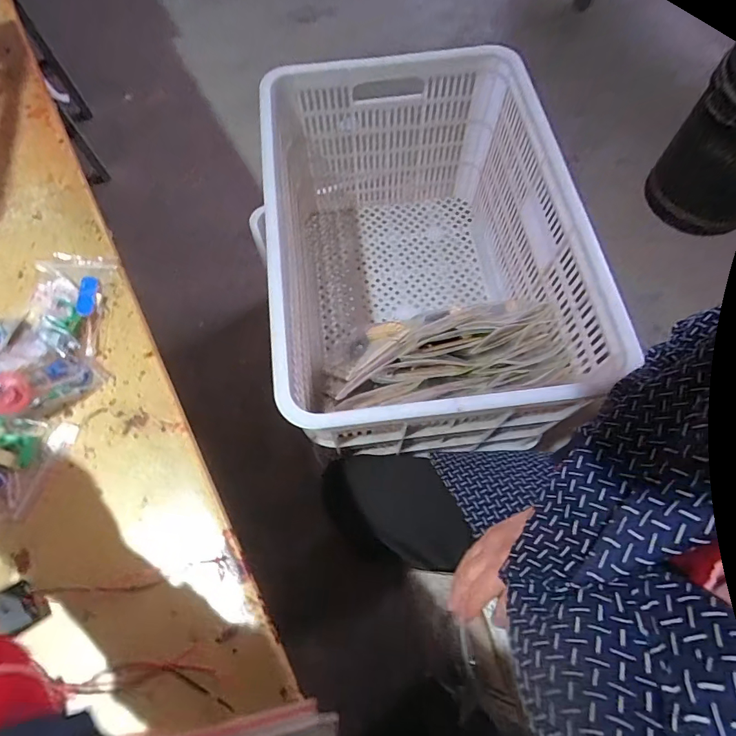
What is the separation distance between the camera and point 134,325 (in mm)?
409

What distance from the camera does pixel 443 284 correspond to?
0.886m

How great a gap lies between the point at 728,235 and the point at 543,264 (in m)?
1.058

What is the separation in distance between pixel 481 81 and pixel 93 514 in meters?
0.826

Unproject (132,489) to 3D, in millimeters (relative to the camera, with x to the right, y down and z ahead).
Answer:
(-193, 100, 354)

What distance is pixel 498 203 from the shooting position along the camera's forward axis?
817mm

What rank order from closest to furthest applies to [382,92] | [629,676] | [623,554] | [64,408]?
[629,676] → [623,554] → [64,408] → [382,92]

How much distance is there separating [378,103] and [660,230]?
1.054 meters

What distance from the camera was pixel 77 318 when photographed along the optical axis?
397 millimetres

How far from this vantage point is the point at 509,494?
51.5cm

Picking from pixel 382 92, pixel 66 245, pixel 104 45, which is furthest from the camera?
pixel 104 45

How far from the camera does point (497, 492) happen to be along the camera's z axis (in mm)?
520

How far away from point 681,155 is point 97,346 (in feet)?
4.681

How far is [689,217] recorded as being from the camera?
128.6 cm

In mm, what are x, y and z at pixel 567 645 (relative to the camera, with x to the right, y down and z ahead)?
(100, 139, 218)

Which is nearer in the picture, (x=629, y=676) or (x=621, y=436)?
(x=629, y=676)

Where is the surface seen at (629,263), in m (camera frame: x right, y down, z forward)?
(0.818, -0.329, 1.358)

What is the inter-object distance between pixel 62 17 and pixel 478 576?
5.429 feet

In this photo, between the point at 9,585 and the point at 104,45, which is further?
the point at 104,45

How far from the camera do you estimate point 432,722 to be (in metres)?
0.822

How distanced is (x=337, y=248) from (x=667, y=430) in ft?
2.496

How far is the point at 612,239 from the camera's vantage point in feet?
4.559

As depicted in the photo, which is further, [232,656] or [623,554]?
[232,656]
